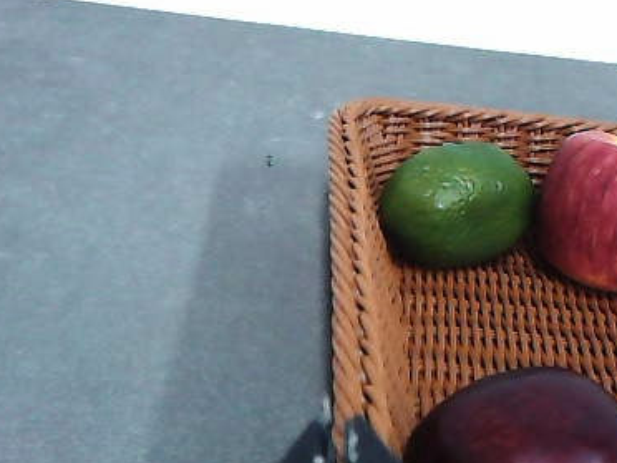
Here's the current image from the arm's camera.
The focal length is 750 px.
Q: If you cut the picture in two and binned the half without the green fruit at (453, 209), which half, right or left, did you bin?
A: Left
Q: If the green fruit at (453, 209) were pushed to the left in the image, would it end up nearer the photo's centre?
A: Yes
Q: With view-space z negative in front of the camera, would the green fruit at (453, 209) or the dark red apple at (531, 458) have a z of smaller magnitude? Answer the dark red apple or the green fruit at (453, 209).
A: The dark red apple
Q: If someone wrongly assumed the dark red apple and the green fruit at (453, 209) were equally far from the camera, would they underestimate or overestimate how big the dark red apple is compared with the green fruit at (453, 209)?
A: Overestimate
